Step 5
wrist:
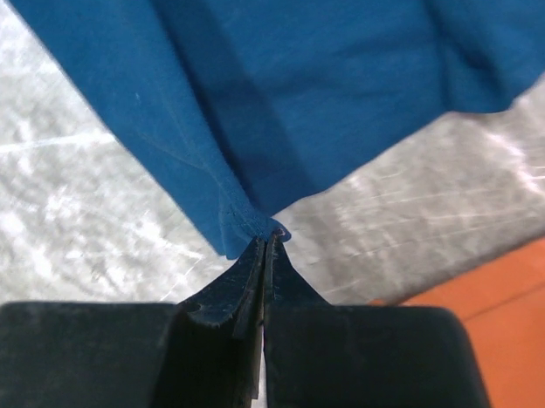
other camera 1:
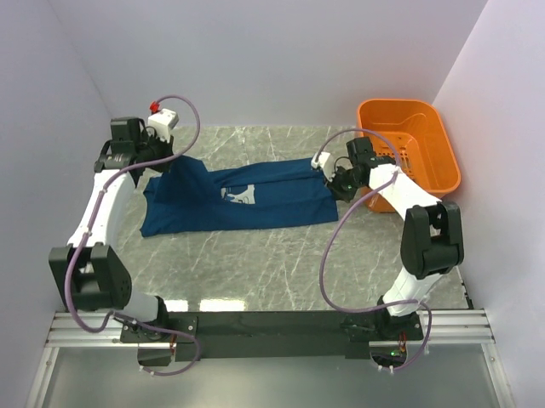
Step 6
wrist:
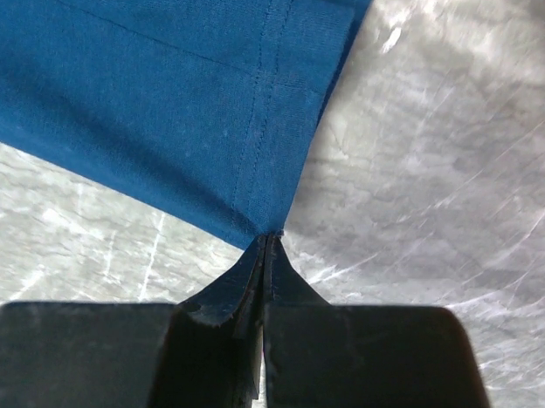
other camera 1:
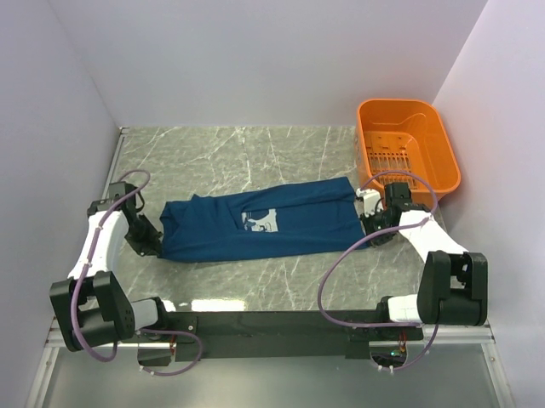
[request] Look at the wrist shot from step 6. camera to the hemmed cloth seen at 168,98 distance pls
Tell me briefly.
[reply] Maybe 14.7 cm.
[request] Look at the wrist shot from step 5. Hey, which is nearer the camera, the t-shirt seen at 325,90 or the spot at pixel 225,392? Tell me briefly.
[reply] Looks like the spot at pixel 225,392.
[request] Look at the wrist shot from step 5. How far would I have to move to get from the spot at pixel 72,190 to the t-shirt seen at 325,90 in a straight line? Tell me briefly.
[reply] They're about 16.4 cm apart.
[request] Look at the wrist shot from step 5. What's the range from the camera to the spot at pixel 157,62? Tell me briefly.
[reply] It's about 18.1 cm away.
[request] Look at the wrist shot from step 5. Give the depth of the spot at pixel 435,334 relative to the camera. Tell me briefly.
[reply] The depth is 3.2 cm.
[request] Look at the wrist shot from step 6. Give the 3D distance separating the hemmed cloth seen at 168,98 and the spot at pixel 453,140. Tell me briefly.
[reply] Roughly 12.3 cm in a straight line.
